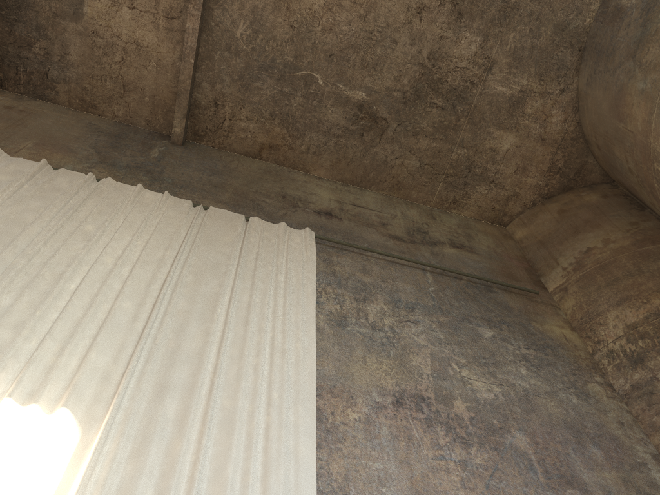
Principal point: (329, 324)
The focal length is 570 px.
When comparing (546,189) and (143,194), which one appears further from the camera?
(546,189)

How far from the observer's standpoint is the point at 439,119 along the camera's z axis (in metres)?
10.00

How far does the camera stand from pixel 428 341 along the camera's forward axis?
6.77m

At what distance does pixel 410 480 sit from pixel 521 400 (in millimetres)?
2137

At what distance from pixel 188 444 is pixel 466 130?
8108mm

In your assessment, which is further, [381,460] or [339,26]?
[339,26]

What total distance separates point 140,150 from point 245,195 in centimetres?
192

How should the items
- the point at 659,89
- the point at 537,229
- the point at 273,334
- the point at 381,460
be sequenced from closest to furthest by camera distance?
the point at 381,460 → the point at 273,334 → the point at 659,89 → the point at 537,229

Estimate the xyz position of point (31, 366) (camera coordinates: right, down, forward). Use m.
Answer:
(-2.31, 0.33, 4.40)

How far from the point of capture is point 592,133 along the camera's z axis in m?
9.74

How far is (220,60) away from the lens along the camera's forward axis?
9385 mm

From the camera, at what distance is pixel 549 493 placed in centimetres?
518

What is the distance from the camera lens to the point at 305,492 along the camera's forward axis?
13.8ft

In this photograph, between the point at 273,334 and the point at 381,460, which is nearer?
the point at 381,460

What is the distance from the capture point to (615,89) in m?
8.48

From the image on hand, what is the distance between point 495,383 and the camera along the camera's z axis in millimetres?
6444

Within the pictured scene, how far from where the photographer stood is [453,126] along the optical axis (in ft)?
33.0

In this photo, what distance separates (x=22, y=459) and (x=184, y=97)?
23.7ft

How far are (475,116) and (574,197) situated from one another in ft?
7.93

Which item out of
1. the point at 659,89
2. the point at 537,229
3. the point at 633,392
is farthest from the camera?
the point at 537,229

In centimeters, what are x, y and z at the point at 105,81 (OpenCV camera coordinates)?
(-377, -407, 951)

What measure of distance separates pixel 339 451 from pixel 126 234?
3.59 meters

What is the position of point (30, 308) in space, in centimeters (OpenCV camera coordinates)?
(-264, -14, 499)
